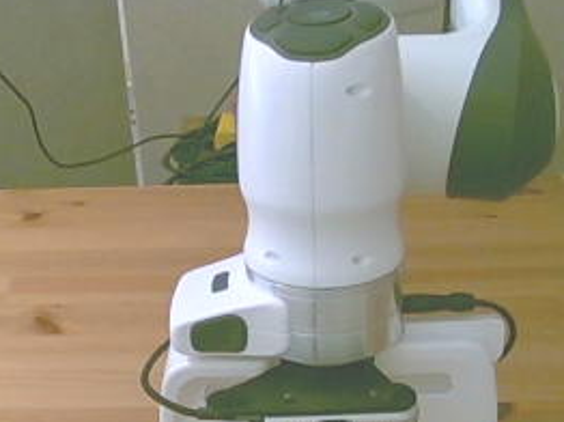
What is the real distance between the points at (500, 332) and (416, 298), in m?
0.053
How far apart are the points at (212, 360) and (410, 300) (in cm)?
11.6
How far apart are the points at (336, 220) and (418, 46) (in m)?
0.132
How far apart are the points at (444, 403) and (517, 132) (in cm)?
15.7
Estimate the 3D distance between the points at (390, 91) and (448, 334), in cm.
14.7
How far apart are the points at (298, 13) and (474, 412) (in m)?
0.246
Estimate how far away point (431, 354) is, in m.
0.470
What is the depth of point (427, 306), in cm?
47.2
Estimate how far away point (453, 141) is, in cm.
46.5
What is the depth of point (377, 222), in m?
0.425
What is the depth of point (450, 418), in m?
0.488
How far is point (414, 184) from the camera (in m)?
0.491
